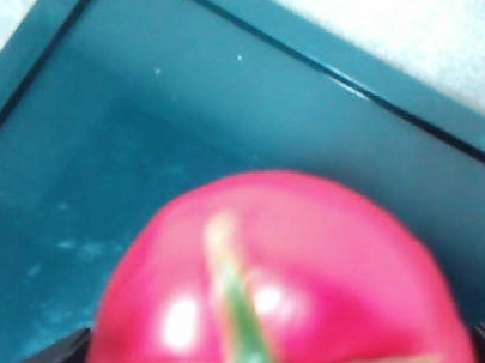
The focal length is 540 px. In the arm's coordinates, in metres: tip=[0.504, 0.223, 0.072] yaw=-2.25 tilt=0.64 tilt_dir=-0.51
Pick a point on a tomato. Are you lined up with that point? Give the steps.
Tomato: at (280, 356)
Where the gripper would land if lowered straight down: (288, 344)
Error right in the image: about 0.004 m
Error up in the image: about -0.003 m
Image right, in the arm's axes = (cos(yaw), sin(yaw)) = (cos(-2.25), sin(-2.25)) = (-0.628, -0.778)
Image up, in the arm's axes = (-sin(yaw), cos(yaw)) = (0.778, -0.628)
Move = error right * image right + error up * image up = 0.004 * (-0.628, -0.778) + (-0.003) * (0.778, -0.628) = (-0.005, -0.001) m
Goal = tip + move = (0.504, 0.223) + (-0.005, -0.001) = (0.499, 0.222) m
Length of the move = sqrt((-0.005)^2 + (-0.001)^2) = 0.005 m
Lined up (within 0.02 m)? 0.005 < 0.02, so yes
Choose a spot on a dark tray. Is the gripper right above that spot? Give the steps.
Dark tray: at (150, 78)
Where the gripper would land if lowered straight down: (288, 344)
Error right in the image: about -0.044 m
Error up in the image: about 0.076 m
Image right, in the arm's axes = (cos(yaw), sin(yaw)) = (cos(-2.25), sin(-2.25)) = (-0.628, -0.778)
Image up, in the arm's axes = (-sin(yaw), cos(yaw)) = (0.778, -0.628)
Move = error right * image right + error up * image up = -0.044 * (-0.628, -0.778) + 0.076 * (0.778, -0.628) = (0.087, -0.013) m
Goal = tip + move = (0.504, 0.223) + (0.087, -0.013) = (0.591, 0.210) m
Length of the move = sqrt(0.087^2 + (-0.013)^2) = 0.088 m
Lined up (within 0.02 m)? 0.088 >= 0.02, so no
